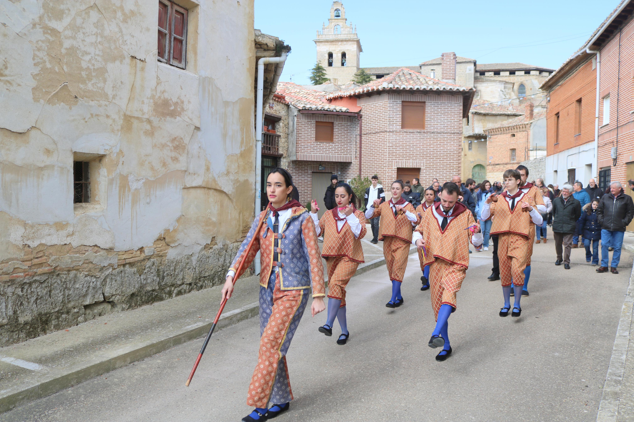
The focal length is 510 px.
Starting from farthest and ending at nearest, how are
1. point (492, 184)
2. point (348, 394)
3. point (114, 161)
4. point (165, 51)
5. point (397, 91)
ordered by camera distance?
point (492, 184)
point (397, 91)
point (165, 51)
point (114, 161)
point (348, 394)

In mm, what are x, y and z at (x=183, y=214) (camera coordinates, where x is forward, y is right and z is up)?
(7734, -2023, -55)

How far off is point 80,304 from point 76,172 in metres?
1.63

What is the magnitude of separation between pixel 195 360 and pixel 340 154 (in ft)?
69.3

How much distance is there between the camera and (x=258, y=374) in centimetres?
350

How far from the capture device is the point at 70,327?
5781 mm

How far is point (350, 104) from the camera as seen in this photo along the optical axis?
25.7 meters

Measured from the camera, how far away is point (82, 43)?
591 centimetres

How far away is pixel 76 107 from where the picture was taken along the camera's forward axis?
584cm

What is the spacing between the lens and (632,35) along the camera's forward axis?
54.3 ft

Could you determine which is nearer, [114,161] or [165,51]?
[114,161]

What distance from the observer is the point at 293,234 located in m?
3.83

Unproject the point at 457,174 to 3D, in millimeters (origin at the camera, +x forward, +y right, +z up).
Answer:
(23938, 6622, 1716)

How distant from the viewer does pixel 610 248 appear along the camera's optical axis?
1101 centimetres

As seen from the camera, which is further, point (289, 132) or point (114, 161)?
point (289, 132)

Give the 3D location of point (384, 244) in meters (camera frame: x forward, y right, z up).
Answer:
(7.22, 0.96, -0.47)

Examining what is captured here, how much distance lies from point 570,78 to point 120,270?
75.5 ft

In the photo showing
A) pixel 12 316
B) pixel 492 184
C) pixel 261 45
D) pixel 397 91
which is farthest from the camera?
pixel 492 184

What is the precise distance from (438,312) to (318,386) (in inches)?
57.7

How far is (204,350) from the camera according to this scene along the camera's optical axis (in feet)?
13.4

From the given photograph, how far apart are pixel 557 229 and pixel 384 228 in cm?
564

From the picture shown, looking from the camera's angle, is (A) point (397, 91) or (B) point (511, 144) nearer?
(A) point (397, 91)

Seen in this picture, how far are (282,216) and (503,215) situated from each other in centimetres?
403
